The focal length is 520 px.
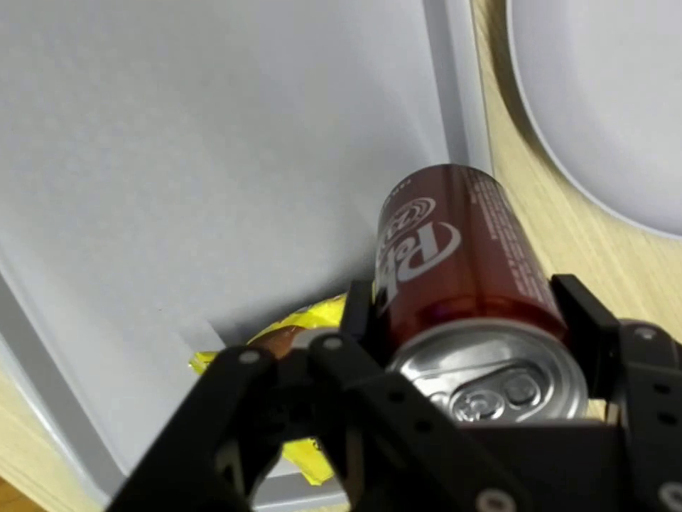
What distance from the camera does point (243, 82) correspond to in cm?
25.9

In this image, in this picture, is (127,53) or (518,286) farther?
(127,53)

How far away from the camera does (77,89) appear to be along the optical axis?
0.870 ft

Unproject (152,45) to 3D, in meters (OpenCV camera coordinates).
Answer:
(-0.091, -0.102, 0.254)

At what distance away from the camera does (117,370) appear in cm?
34.3

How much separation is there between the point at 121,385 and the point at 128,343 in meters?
0.035

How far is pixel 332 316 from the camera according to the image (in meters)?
0.295

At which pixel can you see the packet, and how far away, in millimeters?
[307,459], 316 millimeters

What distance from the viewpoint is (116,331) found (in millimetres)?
329

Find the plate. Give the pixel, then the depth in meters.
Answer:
(675, 121), 0.256 meters

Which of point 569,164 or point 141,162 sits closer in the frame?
point 569,164

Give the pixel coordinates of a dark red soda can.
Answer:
[454, 248]

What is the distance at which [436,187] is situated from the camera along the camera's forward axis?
18.2 cm

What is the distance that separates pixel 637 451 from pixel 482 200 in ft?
0.358

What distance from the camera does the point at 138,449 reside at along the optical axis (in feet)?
1.230

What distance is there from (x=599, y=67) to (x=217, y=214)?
211 mm

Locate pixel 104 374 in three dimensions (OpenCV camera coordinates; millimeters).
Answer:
(-153, 76, 344)

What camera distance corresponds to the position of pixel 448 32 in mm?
237

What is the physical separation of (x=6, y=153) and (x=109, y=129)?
5.8 cm

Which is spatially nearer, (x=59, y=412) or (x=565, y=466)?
(x=565, y=466)
